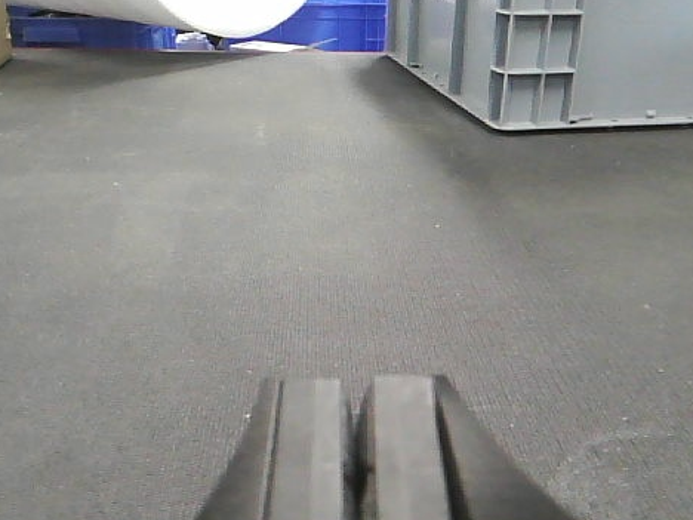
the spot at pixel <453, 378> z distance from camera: 16 in
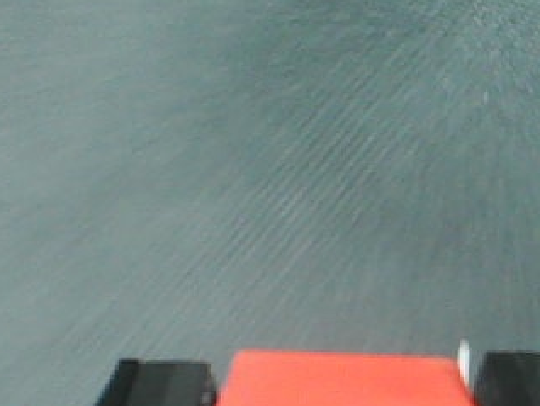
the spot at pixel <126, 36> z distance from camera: 8 in
